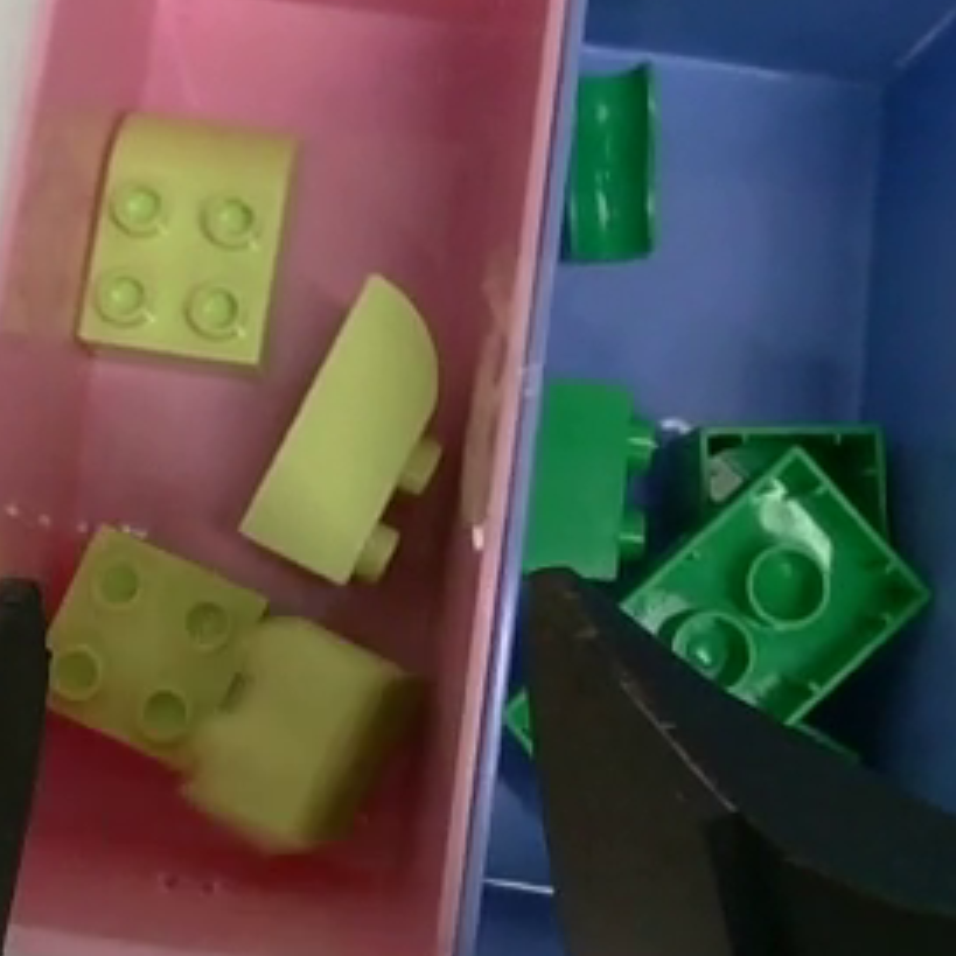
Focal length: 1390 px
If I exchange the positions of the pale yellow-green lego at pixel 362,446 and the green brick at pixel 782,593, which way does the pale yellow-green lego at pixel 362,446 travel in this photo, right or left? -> right
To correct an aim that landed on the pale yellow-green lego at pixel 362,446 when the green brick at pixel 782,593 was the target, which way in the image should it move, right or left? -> right
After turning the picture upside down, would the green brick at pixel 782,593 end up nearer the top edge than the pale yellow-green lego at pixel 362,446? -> yes
